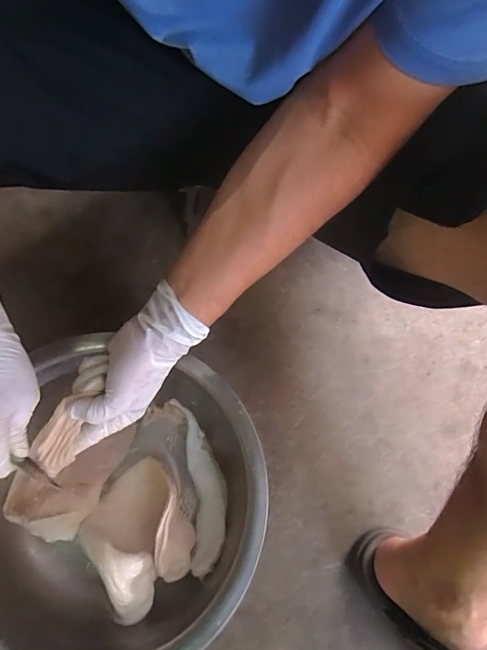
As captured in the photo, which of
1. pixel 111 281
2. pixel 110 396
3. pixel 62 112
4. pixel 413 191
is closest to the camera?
pixel 413 191

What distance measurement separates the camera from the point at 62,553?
49.7 centimetres

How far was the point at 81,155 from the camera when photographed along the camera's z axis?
43.8 centimetres

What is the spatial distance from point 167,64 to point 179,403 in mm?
371

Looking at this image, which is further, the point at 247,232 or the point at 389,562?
the point at 389,562

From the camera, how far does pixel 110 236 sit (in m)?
0.644

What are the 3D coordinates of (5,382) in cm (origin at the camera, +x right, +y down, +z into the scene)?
(-20.1, 4.8, 36.3)

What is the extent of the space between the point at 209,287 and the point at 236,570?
0.279 meters

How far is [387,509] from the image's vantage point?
53.1cm

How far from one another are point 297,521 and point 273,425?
0.119m

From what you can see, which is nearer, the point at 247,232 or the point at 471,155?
the point at 471,155

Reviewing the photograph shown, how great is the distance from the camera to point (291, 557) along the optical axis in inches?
20.32

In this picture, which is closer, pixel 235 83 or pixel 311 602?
pixel 235 83

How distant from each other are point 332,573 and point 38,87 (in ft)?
1.966

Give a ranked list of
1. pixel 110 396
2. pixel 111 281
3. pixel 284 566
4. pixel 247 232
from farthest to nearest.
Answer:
pixel 111 281, pixel 284 566, pixel 110 396, pixel 247 232

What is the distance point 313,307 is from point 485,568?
1.172 ft

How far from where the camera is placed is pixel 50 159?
1.388 ft

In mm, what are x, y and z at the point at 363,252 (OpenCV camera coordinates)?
(97, -58, 348)

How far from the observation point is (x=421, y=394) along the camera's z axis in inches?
22.81

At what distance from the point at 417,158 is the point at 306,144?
0.252 ft

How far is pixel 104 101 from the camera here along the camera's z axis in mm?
429

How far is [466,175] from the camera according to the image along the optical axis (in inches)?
10.40

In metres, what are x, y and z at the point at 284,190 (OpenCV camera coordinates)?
(0.031, -0.101, 0.325)
